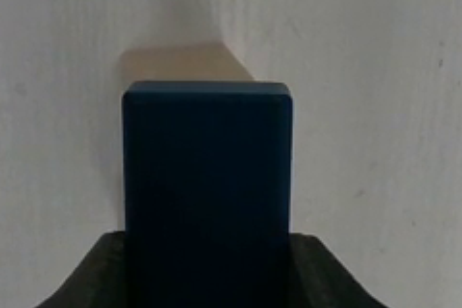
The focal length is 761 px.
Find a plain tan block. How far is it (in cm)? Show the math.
Pixel: (189, 62)
Endpoints: (117, 70), (237, 60)
Span in pixels = sqrt((237 - 117)^2 + (70 - 60)^2) = 120 px
Real span ≈ 3.1 cm
Distance = focal length * real span / span in pixels = 761 * 3.1 / 120 = 19.7 cm
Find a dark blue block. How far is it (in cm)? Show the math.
Pixel: (207, 187)
Endpoints: (126, 239), (287, 239)
Span in pixels = 287 - 126 = 161 px
Real span ≈ 2.9 cm
Distance = focal length * real span / span in pixels = 761 * 2.9 / 161 = 13.7 cm
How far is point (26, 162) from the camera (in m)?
0.206
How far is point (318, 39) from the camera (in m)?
0.208
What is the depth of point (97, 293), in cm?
10.8
